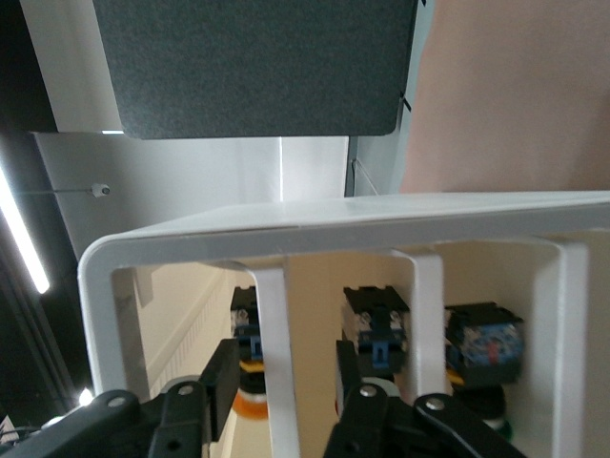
Question: How far is the button at (251, 403) from me, looking through this camera, in centimetres? Leave out the unit.
Answer: 22.7

Question: What's the camera depth reading for the spot at pixel (576, 33), in centimetres? Leave out the unit.
Answer: 27.0

Question: Depth-wise, the spot at pixel (305, 367) or the spot at pixel (570, 218): which comes first?
Answer: spot at pixel (570, 218)

Question: Report the point-to-point distance between the button at (251, 403) and the spot at pixel (388, 298). Measure in centimetres. Leave out the unit.
Answer: 10.8

Question: If you measured from the camera, would the spot at pixel (192, 251) or the spot at pixel (388, 298) be closer?
Answer: spot at pixel (192, 251)

Question: What depth would a depth sensor at the camera report for the spot at pixel (168, 425), in centimetres? Leave out the unit.
Answer: 9.3

Question: Compute the depth of the spot at pixel (365, 333) in camera coordinates. Measure in centimetres. Leave out the unit.
Answer: 19.4

